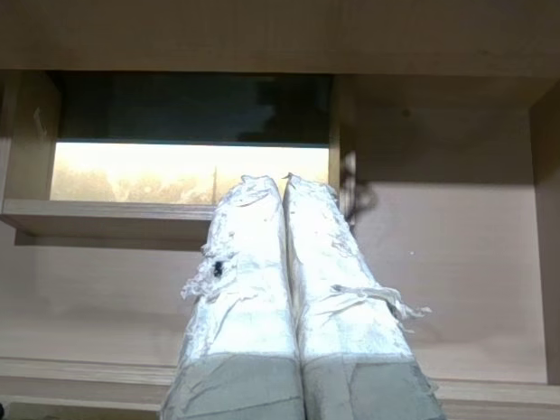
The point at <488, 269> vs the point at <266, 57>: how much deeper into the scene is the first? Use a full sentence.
Seen from the camera, the point at <488, 269> lies further off than the point at <266, 57> by about 16.4 centimetres.

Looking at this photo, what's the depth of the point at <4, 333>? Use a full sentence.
The point at <4, 333> lies at roughly 70.8 centimetres from the camera.

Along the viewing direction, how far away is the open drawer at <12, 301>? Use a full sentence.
The distance from the camera to the open drawer at <12, 301> is 71.7 centimetres.

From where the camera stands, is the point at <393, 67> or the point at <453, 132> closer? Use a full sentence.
Between the point at <393, 67> and the point at <453, 132>, the lens is nearest to the point at <393, 67>.

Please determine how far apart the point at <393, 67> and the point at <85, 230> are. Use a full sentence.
The distance separating the point at <393, 67> and the point at <85, 230> is roughly 39.6 centimetres.

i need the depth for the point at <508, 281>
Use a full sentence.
Measured from the camera, the point at <508, 281> is 75.1 centimetres away.

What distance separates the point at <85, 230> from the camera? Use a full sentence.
From the look of it, the point at <85, 230> is 69.1 centimetres from the camera.

